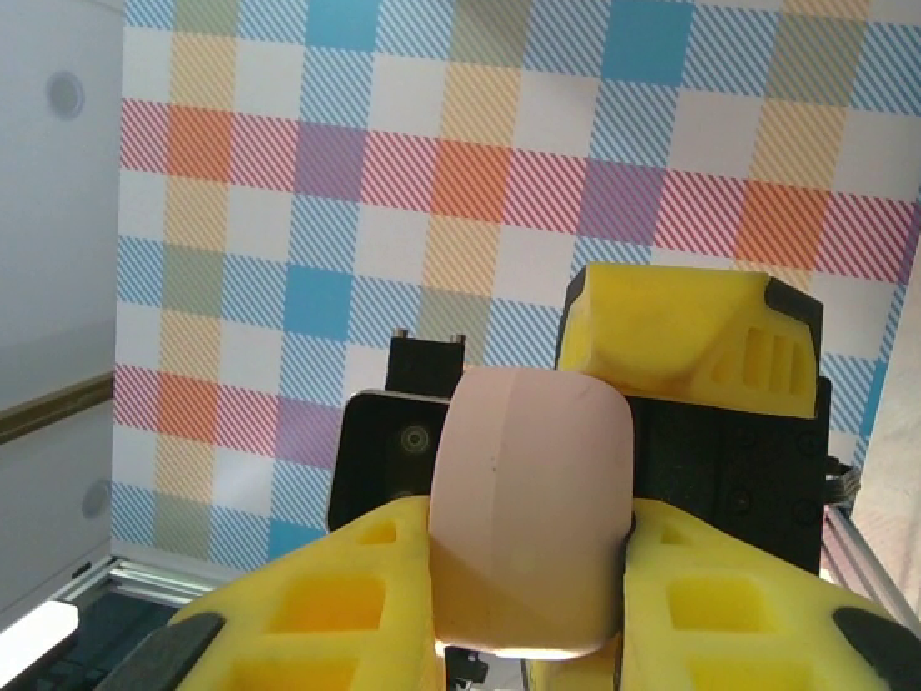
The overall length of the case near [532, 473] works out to 0.04 m.
